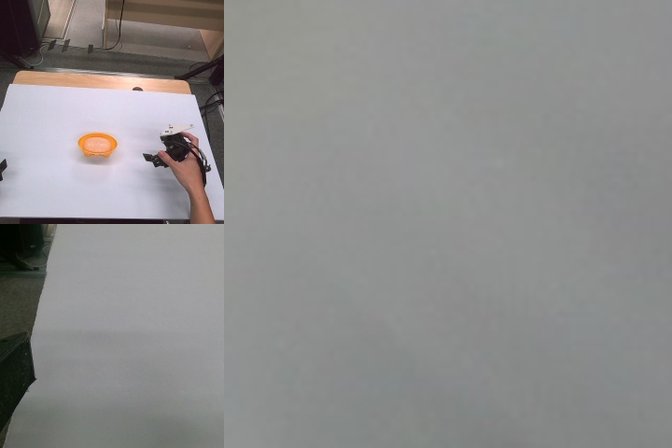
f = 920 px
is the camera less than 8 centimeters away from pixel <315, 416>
no

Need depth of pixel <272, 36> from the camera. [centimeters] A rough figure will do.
about 19 centimeters

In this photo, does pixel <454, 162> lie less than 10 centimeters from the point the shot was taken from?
no

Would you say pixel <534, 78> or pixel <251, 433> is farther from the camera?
pixel <534, 78>

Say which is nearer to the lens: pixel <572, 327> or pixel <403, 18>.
pixel <572, 327>

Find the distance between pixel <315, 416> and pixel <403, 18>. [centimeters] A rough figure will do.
about 9 centimeters

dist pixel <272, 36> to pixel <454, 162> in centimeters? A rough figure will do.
about 5 centimeters

